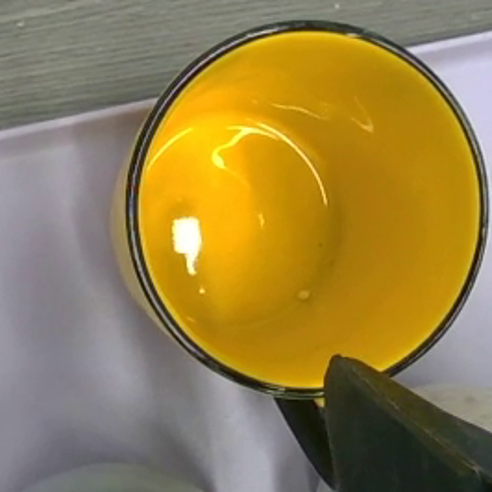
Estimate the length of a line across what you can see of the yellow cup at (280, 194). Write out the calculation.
Physical size ≈ 8.7 cm
Endpoints: (143, 126), (469, 289)
Apparent size = sqrt((469 - 143)^2 + (289 - 126)^2) = 364 px
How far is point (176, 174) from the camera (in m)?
0.24
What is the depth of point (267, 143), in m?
0.24
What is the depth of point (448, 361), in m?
0.27
